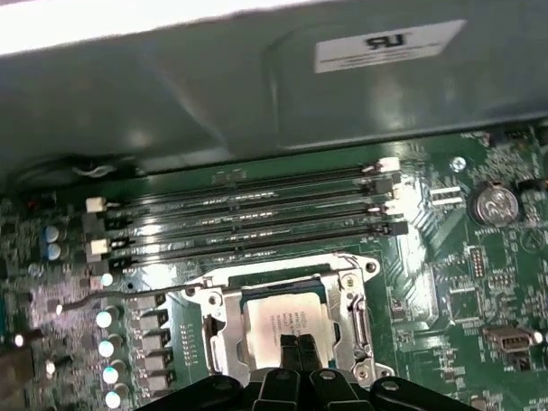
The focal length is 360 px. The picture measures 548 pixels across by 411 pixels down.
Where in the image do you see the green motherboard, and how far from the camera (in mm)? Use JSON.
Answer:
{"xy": [435, 259], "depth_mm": 184}

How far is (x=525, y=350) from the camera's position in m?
0.177

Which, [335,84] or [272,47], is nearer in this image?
[272,47]

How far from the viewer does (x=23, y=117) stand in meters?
0.099

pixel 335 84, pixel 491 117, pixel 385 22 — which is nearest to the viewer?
pixel 385 22

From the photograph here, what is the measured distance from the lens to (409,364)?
7.19 inches

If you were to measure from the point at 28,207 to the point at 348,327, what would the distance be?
171mm

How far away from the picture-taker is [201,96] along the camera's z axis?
9.8 cm

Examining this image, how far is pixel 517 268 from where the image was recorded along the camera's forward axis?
183 mm

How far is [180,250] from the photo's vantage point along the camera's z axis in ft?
0.613

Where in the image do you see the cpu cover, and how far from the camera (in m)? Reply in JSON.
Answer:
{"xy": [356, 299], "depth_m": 0.179}

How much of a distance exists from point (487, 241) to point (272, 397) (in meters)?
0.147

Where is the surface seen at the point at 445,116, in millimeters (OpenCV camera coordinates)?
(77, -40, 160)

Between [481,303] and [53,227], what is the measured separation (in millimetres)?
226

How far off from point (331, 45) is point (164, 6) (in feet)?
0.114

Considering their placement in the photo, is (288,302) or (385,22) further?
(288,302)

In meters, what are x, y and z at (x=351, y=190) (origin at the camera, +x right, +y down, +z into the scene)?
(0.040, -0.008, 0.183)

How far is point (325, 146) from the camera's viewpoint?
7.31 inches

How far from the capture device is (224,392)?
9.8cm
